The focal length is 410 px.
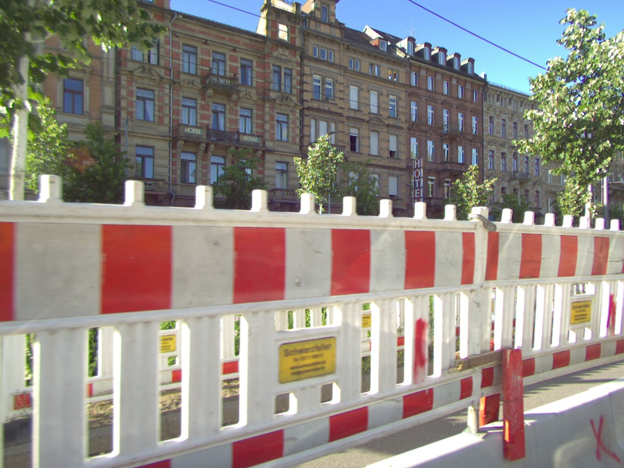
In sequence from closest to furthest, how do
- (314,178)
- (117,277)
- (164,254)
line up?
(117,277) → (314,178) → (164,254)

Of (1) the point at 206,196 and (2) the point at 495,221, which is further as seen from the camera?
(2) the point at 495,221

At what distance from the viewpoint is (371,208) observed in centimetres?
3203

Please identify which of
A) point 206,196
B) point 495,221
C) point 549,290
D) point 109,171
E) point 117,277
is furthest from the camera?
point 495,221

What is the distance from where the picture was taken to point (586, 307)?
9.13 ft

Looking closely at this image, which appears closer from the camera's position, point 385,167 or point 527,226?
point 385,167

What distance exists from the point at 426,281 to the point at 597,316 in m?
1.75

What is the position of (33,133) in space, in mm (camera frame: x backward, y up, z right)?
(-3690, 892, -2572)

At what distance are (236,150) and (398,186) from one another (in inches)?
753

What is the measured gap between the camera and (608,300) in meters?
2.96

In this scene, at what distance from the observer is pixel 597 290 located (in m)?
2.84

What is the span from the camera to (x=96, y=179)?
21.0 meters

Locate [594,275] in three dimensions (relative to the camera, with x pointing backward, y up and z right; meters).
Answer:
(-2.86, -0.27, 1.93)

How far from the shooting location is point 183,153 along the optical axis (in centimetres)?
2977

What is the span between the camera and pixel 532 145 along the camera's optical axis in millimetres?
9360

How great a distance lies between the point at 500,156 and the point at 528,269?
52.2 m

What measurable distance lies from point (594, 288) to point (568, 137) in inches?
287

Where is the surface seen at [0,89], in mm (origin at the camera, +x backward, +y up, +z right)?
(-3458, 1201, -2702)

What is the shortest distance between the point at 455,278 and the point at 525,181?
54.1 metres

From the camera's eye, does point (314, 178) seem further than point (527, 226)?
No

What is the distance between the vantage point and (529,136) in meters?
9.33

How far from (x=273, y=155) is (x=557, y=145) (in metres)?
25.2

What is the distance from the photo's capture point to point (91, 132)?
21735 millimetres
